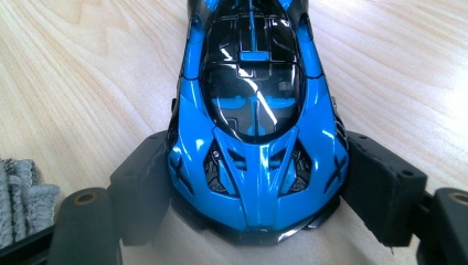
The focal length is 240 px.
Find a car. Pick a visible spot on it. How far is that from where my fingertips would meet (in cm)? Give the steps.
Where the fingertips would meet: pixel (252, 146), depth ≈ 11.2 cm
Car: pixel (258, 157), depth ≈ 7.6 cm
Forward = object depth - fingertip depth = 7.6 - 11.2 = -3.6 cm
Right of the fingertips ≈ -0.1 cm
Down from the fingertips ≈ 0.1 cm
Straight-line distance = √(forward² + right² + down²) = √((-3.6)² + (-0.1)² + 0.1²) = 3.6 cm
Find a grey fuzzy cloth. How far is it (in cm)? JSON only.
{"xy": [28, 198], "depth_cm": 8.9}
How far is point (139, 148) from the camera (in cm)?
7.8
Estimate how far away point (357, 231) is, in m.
0.094
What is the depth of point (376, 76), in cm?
13.5
